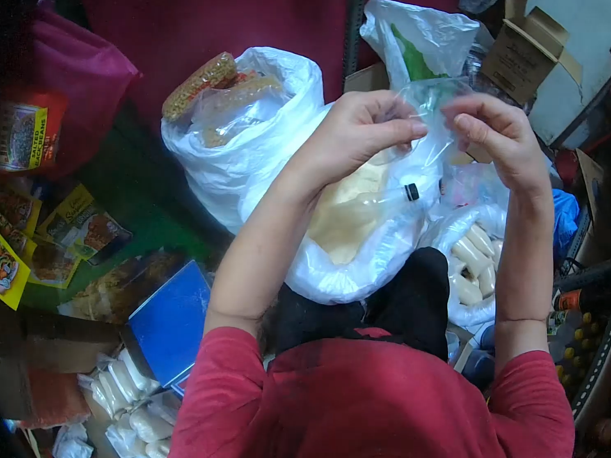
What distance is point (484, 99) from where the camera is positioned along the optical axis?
0.157 m

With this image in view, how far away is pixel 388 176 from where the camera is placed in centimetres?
45.7

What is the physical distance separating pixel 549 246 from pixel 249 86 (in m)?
0.574

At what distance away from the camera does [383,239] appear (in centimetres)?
41.3

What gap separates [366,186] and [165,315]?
64.0cm

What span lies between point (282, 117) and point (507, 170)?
344mm

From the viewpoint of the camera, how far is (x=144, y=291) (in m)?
0.625

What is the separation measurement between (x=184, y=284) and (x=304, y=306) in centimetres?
35.0

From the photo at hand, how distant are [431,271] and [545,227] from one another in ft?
1.258

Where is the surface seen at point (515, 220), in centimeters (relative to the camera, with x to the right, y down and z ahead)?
(22.5, -1.1, 20.5)

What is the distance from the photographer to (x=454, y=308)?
564 millimetres

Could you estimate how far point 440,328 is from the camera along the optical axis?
458 mm

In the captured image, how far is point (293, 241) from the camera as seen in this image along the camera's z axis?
264 mm

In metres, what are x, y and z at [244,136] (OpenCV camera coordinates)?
(-0.104, -0.151, 0.389)

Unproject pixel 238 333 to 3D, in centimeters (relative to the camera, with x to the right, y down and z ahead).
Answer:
(-7.7, 11.4, 25.6)

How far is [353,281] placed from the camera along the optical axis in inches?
14.36

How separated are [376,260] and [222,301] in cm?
23.9

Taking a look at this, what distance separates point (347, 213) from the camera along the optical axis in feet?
1.636
